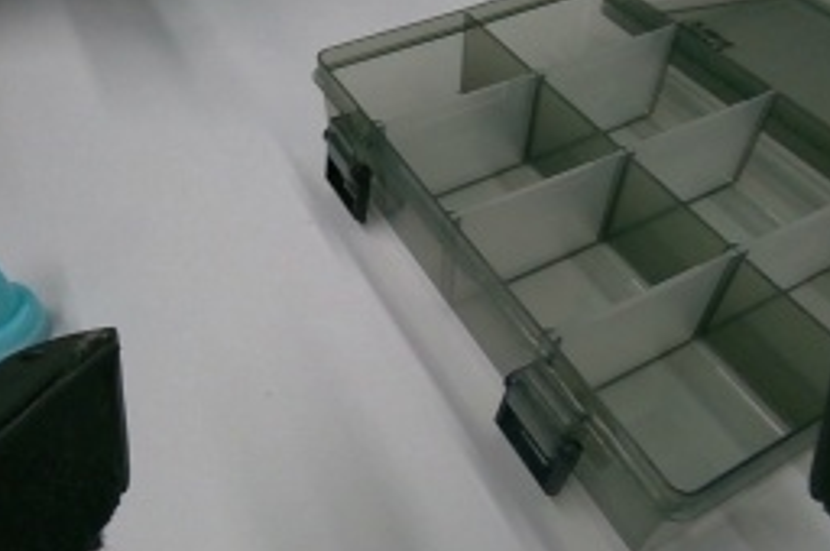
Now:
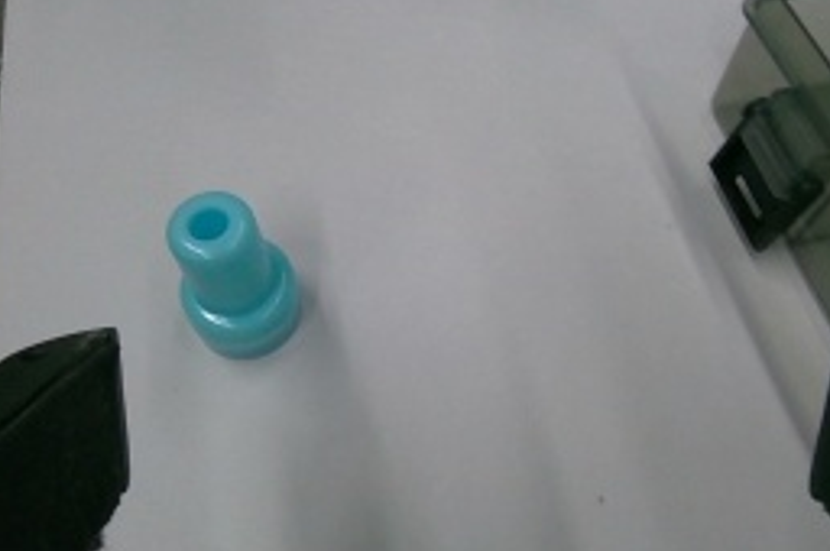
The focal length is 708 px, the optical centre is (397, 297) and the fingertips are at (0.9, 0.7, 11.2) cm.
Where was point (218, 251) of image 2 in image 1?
out of view
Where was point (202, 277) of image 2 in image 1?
out of view
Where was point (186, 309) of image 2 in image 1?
out of view
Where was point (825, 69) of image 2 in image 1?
[352, 104]
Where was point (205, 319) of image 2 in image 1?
out of view
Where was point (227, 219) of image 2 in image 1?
out of view
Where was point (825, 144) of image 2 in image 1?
[357, 140]
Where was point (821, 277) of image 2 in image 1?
[406, 231]
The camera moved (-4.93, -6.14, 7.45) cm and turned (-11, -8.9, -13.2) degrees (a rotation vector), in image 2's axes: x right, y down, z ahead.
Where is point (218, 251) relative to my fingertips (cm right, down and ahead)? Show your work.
Same point in image 1: out of view, so can't triangulate
Depth ≈ 13.5 cm
Right of the camera = (x - centre x) * depth / focal length = (218 - 397) * 13.5 / 708 = -3.4 cm
Down from the camera = (y - centre y) * depth / focal length = (251 - 297) * 13.5 / 708 = -0.9 cm
From the fingertips = (right, down, depth) - fingertips = (-3.4, -0.9, 13.5) - (0.9, 0.7, 11.2) = (-4.3, -1.6, 2.3) cm
Would the fingertips close on that exact spot? no
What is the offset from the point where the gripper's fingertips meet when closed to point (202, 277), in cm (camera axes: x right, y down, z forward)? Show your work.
Same point in image 1: out of view, so can't triangulate
Depth ≈ 13.9 cm
Right of the camera = (x - centre x) * depth / focal length = (202 - 397) * 13.9 / 708 = -3.8 cm
Down from the camera = (y - centre y) * depth / focal length = (277 - 297) * 13.9 / 708 = -0.4 cm
From the fingertips = (right, down, depth) - fingertips = (-3.8, -0.4, 13.9) - (0.9, 0.7, 11.2) = (-4.7, -1.1, 2.7) cm
Would the fingertips close on that exact spot? no
